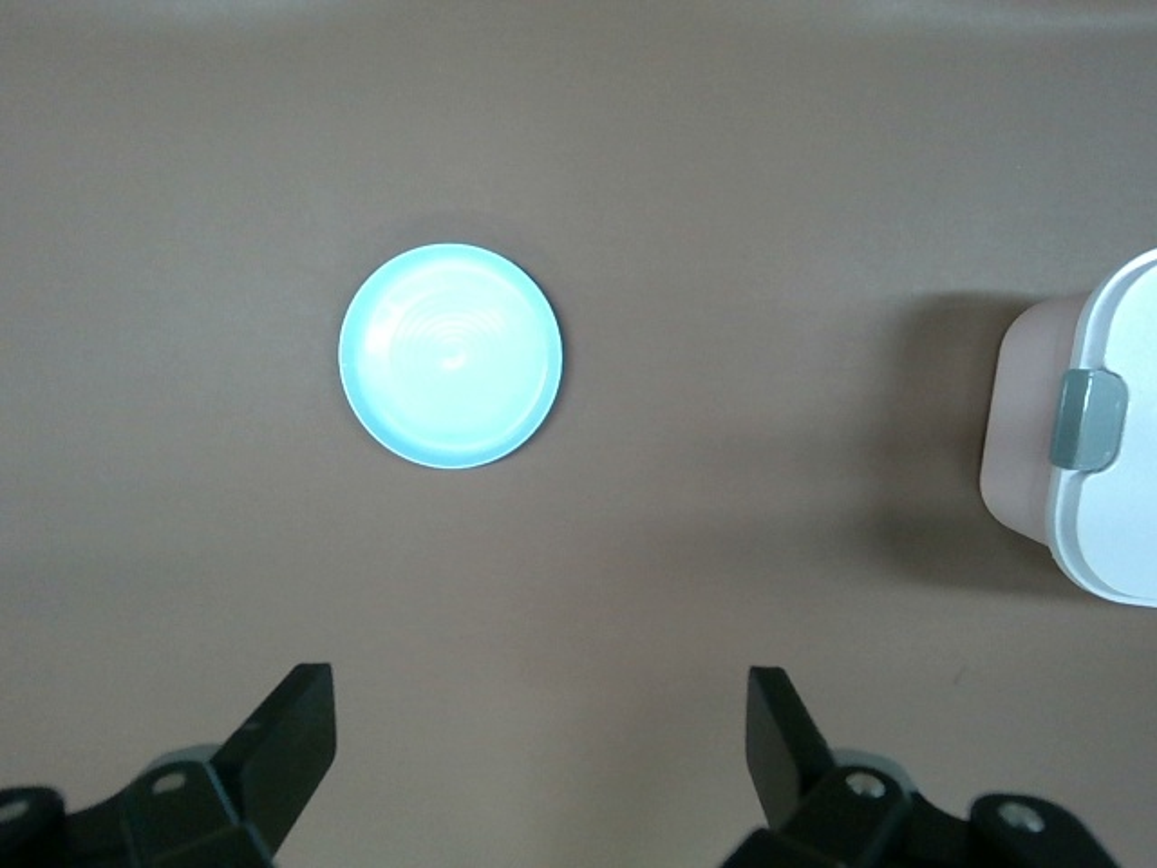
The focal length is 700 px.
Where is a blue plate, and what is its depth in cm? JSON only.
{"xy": [452, 342], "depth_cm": 59.3}
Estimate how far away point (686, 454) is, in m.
0.607
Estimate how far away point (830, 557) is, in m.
0.615
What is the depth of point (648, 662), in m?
0.625
